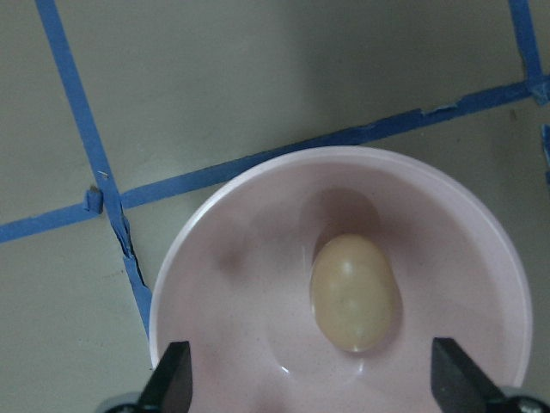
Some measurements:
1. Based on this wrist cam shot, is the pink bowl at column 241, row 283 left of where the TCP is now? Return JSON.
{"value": true}
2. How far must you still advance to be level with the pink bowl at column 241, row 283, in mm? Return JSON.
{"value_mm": 48}
